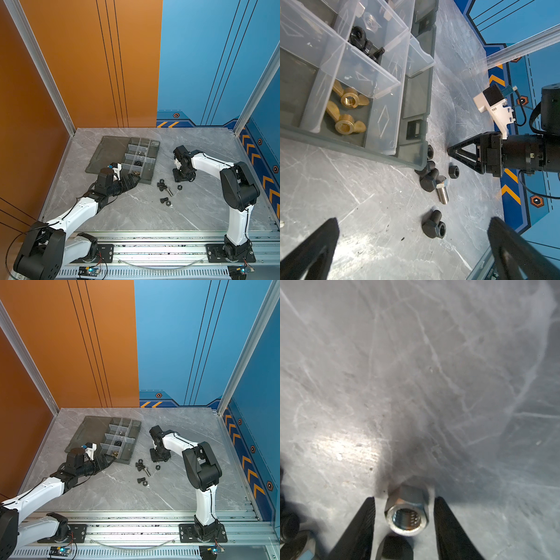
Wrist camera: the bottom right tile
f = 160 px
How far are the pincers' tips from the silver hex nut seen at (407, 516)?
0.4in

